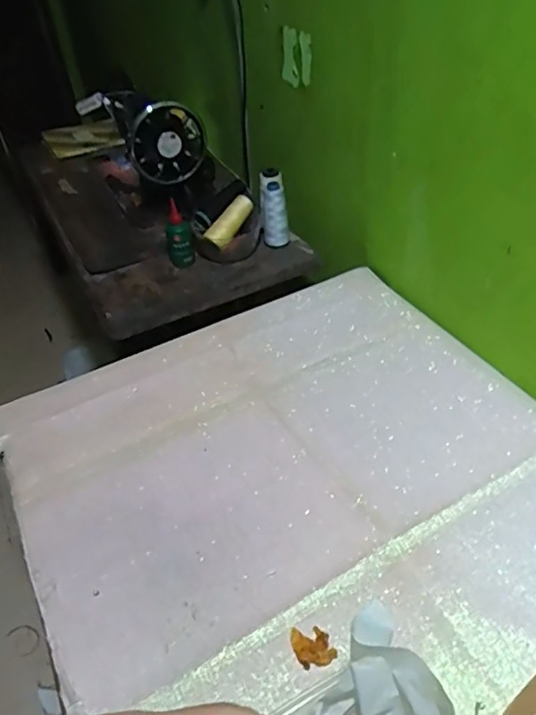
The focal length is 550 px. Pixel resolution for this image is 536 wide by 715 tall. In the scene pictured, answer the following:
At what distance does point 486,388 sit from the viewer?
2.276 ft

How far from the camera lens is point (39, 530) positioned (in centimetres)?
60.6

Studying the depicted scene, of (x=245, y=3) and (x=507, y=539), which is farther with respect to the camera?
(x=245, y=3)

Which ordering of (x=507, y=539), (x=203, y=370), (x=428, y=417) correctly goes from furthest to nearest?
(x=203, y=370) > (x=428, y=417) > (x=507, y=539)

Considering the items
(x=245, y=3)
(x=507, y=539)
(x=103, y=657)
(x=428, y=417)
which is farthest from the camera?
(x=245, y=3)

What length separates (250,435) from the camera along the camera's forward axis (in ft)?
2.239

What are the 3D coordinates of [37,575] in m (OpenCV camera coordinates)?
(-0.235, 0.222, 0.568)

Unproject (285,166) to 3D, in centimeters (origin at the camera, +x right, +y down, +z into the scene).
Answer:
(3.2, -35.0, 100.9)

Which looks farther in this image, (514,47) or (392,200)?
(392,200)

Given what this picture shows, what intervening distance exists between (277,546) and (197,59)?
1035mm

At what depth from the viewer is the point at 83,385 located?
0.761m

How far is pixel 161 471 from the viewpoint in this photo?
0.657 m

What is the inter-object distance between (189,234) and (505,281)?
1.726ft

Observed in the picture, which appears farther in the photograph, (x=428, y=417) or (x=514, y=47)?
(x=428, y=417)

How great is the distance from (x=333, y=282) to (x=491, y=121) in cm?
34.7

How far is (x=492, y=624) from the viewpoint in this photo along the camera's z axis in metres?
0.498

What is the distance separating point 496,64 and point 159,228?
0.633 m

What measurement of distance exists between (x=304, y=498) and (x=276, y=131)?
0.694m

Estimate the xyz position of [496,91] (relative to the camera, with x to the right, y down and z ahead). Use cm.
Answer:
(23.7, -27.6, 56.7)

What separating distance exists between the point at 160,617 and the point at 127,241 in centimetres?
65.3

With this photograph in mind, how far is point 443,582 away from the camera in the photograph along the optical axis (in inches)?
20.86

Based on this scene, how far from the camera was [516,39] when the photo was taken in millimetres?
525

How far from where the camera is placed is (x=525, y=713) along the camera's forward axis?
359 millimetres
